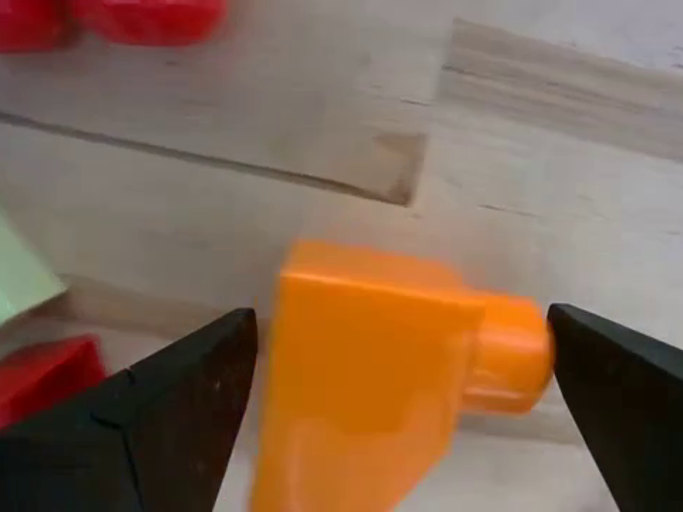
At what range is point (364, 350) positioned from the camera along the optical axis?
0.08 metres

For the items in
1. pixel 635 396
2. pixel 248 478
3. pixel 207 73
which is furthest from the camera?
pixel 248 478

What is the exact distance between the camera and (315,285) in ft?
0.27

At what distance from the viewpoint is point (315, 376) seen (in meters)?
0.09

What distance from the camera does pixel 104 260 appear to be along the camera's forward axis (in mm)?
112

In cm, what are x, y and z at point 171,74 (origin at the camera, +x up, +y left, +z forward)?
(4.0, 3.7, 10.3)

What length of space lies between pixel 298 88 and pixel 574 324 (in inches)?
3.07

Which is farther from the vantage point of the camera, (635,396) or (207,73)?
(207,73)

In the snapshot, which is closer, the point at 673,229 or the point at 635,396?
the point at 635,396

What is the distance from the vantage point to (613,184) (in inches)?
4.27

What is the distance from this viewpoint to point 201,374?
79 mm

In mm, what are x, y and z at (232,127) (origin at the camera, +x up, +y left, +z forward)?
(29, 24, 106)

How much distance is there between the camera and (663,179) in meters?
0.11

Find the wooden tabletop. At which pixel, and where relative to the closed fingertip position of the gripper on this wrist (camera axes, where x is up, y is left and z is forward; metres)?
(629, 171), offset (0.039, -0.053, -0.001)

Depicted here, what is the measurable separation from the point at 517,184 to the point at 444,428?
2.31 inches

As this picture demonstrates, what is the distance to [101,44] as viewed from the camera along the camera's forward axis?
0.335 feet

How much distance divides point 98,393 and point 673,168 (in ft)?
0.42

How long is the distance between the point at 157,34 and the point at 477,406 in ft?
0.31
